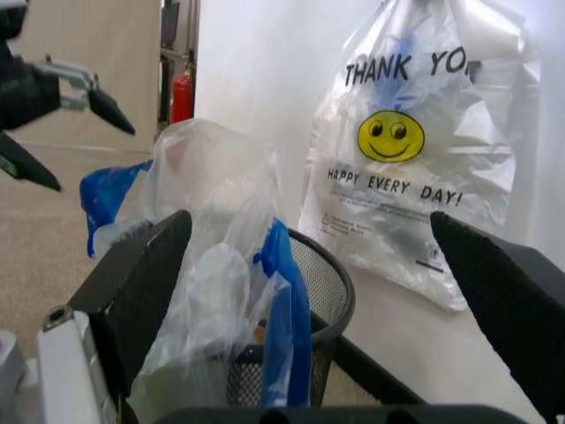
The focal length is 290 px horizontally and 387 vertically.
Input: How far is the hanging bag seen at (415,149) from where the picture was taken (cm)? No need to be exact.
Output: 42 cm
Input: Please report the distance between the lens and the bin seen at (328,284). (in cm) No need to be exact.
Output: 34 cm
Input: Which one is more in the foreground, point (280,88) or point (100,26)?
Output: Point (280,88)
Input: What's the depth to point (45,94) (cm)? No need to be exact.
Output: 32 cm
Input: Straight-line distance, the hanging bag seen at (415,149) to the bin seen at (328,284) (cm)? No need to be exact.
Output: 20 cm
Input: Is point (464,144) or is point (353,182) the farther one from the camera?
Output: Point (353,182)
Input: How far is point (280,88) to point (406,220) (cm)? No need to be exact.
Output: 42 cm
